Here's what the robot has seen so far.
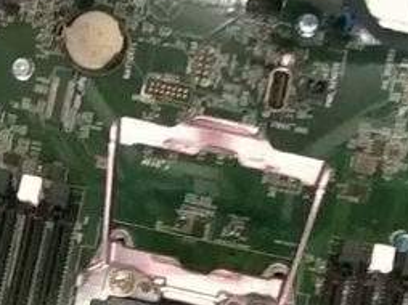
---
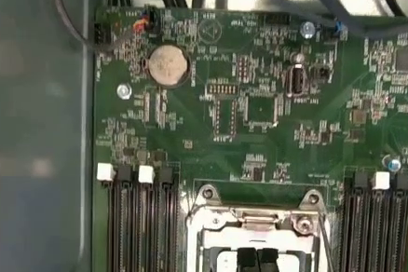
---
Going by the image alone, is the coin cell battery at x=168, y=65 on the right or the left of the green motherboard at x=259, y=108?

left

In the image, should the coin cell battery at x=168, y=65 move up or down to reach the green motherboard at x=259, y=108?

down

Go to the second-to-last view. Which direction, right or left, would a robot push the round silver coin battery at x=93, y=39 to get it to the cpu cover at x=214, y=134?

right

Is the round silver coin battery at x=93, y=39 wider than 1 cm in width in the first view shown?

yep

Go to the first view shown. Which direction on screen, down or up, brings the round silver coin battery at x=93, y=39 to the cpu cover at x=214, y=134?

down

